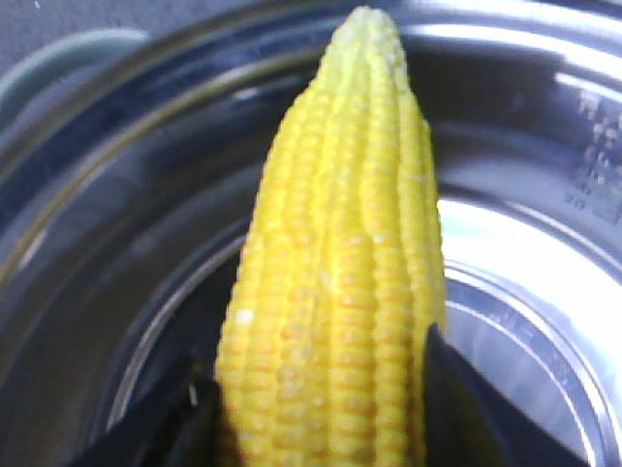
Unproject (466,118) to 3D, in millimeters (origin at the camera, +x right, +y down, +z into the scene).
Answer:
(48, -35, 191)

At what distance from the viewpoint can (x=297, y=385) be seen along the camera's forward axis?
0.09m

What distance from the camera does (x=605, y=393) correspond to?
194 mm

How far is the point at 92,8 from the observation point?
1.302 feet

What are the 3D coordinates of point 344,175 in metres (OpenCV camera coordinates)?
(0.006, -0.011, 0.114)

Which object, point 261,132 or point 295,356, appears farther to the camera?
point 261,132

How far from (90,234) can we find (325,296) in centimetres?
10.1

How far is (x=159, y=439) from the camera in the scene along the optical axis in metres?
0.08

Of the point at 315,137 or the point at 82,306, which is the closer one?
the point at 315,137

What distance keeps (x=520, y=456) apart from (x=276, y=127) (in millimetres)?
143

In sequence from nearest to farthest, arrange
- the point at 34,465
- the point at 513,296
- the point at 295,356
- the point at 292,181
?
the point at 295,356, the point at 292,181, the point at 34,465, the point at 513,296

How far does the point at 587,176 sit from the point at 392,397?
124 millimetres

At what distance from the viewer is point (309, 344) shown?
3.82 inches

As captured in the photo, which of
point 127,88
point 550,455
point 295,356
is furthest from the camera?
point 127,88

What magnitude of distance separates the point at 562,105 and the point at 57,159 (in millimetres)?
142

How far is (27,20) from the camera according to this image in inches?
15.60

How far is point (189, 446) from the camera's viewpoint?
8.3 centimetres

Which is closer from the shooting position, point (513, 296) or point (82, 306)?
point (82, 306)

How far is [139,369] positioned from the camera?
19.2 cm

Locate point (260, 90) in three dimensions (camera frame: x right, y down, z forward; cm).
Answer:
(-1.6, -4.4, 18.9)

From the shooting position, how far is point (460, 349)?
0.21 metres

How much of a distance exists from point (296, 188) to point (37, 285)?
89 mm
